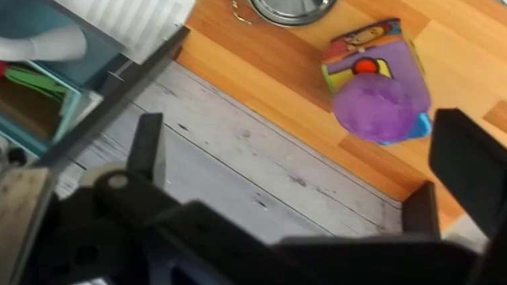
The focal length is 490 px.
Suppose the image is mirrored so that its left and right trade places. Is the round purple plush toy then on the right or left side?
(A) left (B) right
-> A
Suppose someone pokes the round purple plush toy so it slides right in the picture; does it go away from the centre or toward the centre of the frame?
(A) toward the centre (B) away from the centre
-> B
